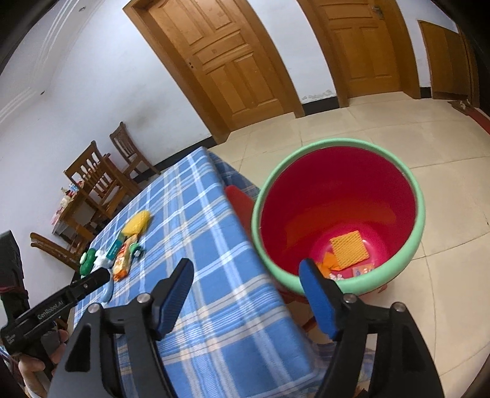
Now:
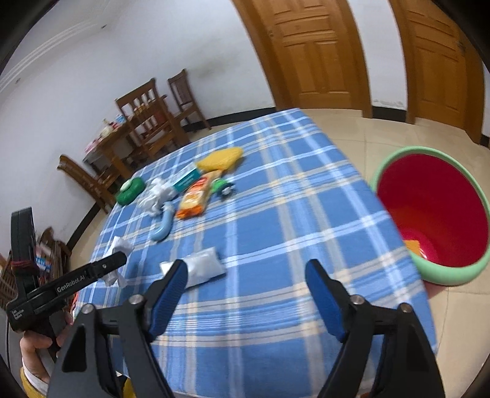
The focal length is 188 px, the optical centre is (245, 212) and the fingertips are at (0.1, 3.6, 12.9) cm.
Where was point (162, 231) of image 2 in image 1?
[107, 294]
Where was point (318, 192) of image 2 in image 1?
[193, 238]
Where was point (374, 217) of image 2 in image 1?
[232, 253]
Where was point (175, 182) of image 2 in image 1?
[107, 253]
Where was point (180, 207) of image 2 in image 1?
[113, 273]
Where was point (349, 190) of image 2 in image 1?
[216, 230]
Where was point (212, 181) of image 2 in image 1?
[129, 246]
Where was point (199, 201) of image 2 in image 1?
[123, 265]
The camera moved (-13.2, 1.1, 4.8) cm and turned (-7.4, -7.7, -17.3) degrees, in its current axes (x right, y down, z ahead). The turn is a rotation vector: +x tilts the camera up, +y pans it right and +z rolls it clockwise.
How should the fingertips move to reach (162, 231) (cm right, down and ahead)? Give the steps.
Match in image 1: (107, 294)
Lens distortion: too large to triangulate
Depth by eye ≈ 26.4 cm
Right of the camera ≈ -12.6 cm
Down from the camera ≈ 2.9 cm
From the fingertips = (right, down, depth) - fingertips = (-12.6, 2.9, 26.4) - (0.1, 3.6, 12.9) = (-12.7, -0.7, 13.5) cm
Is that point where the fingertips would close? no
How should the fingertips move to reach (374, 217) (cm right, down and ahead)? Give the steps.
Match in image 1: (232, 253)
Lens distortion: too large to triangulate
Depth by eye ≈ 16.6 cm
Right of the camera ≈ 13.6 cm
Down from the camera ≈ 0.5 cm
From the fingertips = (right, down, depth) - fingertips = (13.6, 0.5, 16.6) - (0.1, 3.6, 12.9) = (13.5, -3.1, 3.7) cm
Is that point where the fingertips would close? no
